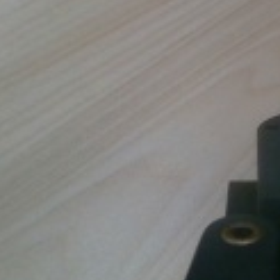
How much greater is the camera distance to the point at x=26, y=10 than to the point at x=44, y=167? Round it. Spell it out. four centimetres
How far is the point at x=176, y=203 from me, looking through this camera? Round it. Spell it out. twenty-one centimetres
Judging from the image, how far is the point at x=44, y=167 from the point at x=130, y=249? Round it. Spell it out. five centimetres
